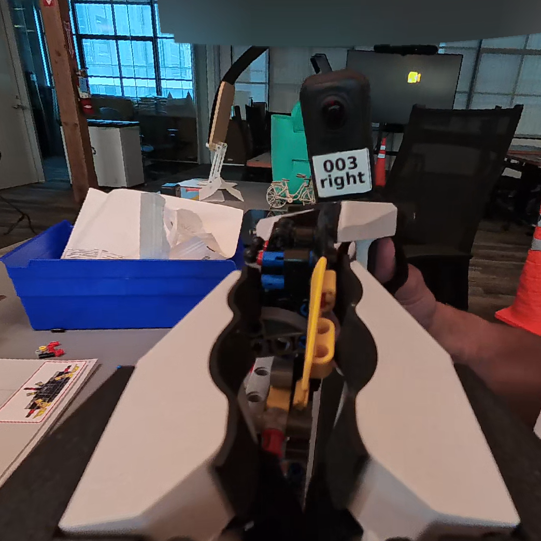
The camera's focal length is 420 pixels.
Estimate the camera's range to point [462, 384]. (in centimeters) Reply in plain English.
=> The camera sees point [462, 384] at a depth of 8.4 centimetres.
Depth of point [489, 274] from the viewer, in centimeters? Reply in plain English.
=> As far as I can tell, point [489, 274] is 291.5 centimetres from the camera.
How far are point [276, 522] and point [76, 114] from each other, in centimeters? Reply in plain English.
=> The segment joining point [276, 522] and point [76, 114] has a length of 488.3 centimetres.
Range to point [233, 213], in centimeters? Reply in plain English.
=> The z-distance from the camera to point [233, 213] is 71.4 centimetres.
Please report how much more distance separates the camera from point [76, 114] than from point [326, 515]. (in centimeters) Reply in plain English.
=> Point [76, 114] is more remote from the camera than point [326, 515] by 427.1 centimetres.
